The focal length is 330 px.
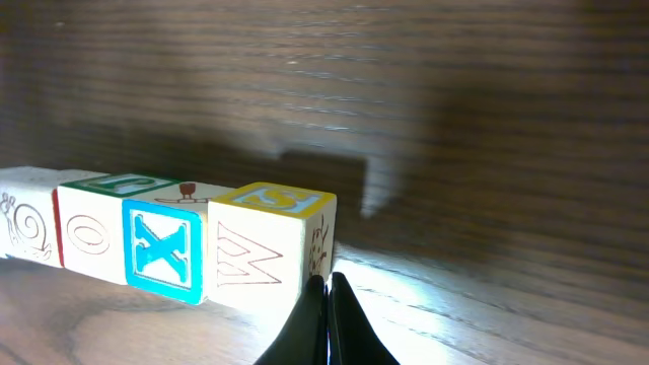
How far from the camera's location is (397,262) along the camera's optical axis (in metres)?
0.107

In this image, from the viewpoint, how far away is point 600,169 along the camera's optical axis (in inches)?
3.38

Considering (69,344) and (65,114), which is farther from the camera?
(69,344)

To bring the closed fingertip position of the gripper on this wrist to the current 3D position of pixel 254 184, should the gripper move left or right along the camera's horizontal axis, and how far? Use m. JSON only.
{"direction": "left", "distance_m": 0.022}

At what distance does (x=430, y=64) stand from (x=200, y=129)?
0.082 metres

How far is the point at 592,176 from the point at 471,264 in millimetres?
40

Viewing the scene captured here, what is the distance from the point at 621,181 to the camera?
0.085 metres

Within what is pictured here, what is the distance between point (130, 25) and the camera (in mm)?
123

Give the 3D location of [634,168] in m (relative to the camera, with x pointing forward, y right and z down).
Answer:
(0.084, 0.080, -0.003)

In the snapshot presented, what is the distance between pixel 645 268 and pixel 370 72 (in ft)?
0.300

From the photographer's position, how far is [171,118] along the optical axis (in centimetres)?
12.4

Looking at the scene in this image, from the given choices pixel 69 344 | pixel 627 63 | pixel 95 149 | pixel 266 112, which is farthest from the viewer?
pixel 69 344

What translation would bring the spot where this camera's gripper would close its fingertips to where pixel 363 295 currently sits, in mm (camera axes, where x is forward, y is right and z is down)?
(18, 15, 5)

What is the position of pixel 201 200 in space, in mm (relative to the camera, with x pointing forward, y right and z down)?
(101, -37, 6)

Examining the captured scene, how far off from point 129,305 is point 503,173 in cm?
16.2

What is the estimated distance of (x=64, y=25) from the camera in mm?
133

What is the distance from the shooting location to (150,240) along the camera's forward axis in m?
0.094

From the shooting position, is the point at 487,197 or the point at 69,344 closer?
the point at 487,197

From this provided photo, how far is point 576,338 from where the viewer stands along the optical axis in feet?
0.311

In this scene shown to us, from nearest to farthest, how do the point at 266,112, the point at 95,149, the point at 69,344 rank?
the point at 266,112
the point at 95,149
the point at 69,344

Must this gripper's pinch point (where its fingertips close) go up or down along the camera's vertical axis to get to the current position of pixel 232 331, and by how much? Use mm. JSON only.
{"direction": "down", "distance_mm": 26}

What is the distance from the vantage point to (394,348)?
113mm

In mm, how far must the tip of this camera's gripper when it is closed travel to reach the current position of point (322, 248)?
15

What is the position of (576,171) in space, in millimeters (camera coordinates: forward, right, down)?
(88, 69, -2)

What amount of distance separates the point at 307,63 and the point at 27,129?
0.139 metres

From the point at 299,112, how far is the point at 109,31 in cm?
8.5
